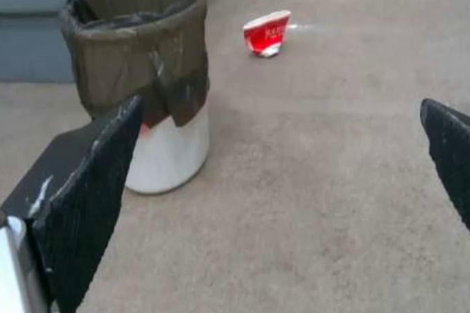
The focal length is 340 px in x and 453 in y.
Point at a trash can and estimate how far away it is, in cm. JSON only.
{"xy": [135, 33], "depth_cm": 48.8}
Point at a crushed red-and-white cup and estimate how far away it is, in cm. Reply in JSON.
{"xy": [263, 31], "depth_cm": 99.3}
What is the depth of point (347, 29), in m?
1.10
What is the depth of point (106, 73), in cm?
51.1
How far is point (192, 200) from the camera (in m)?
0.60
